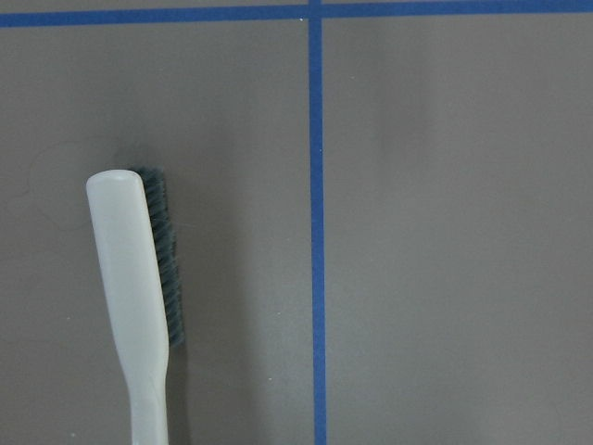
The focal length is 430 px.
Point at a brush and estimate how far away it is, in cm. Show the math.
Location: (134, 240)
Edges: (122, 170), (166, 420)
Size in pixels = sqrt((166 - 122)**2 + (420 - 170)**2) = 254 px
Actual size ~ 18.1 cm
Depth = focal length * actual size / size in pixels = 430 * 18.1 / 254 = 30.6 cm
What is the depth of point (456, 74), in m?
0.32
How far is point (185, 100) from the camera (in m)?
0.33
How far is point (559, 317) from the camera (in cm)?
33.9
